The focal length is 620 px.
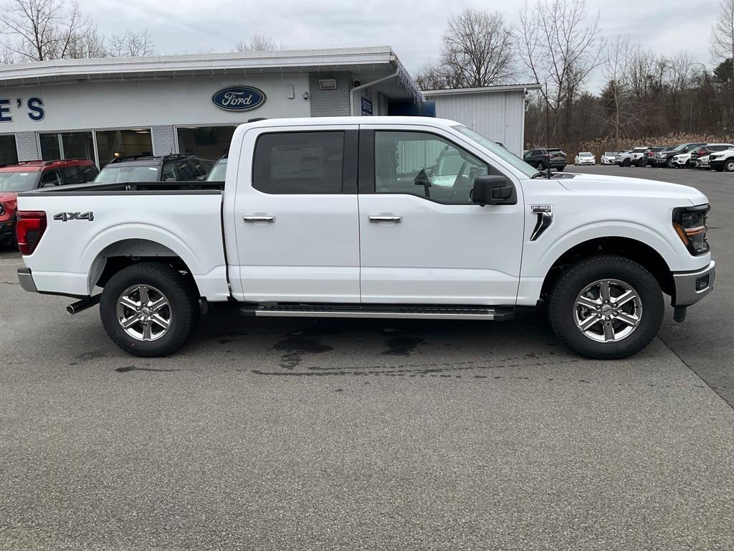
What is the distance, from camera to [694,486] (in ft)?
10.5

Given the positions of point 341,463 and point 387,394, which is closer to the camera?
point 341,463

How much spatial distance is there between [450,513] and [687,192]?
3.44m

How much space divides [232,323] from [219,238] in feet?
5.38

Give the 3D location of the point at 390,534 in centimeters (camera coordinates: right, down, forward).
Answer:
(11, 121, 288)

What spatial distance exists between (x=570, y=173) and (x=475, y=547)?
385cm

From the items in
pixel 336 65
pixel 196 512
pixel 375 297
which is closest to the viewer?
pixel 196 512

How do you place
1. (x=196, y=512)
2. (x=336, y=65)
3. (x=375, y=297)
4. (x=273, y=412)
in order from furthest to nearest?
1. (x=336, y=65)
2. (x=375, y=297)
3. (x=273, y=412)
4. (x=196, y=512)

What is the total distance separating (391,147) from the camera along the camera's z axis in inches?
201

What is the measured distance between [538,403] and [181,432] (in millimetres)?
2427

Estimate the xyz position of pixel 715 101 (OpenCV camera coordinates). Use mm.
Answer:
(37564, -18763, 66438)

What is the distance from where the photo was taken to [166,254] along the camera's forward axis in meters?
5.44

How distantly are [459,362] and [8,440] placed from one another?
10.9ft

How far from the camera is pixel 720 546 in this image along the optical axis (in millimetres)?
2713

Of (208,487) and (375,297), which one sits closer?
(208,487)

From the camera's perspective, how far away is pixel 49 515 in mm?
3104

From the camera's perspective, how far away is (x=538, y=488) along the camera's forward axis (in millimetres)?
3219

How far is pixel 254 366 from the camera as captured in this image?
206 inches

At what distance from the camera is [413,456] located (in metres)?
3.60

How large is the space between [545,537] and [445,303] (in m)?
2.46

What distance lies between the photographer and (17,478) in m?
3.48

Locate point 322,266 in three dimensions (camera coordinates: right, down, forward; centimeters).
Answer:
(-37, -7, 515)

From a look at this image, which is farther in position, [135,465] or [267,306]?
[267,306]
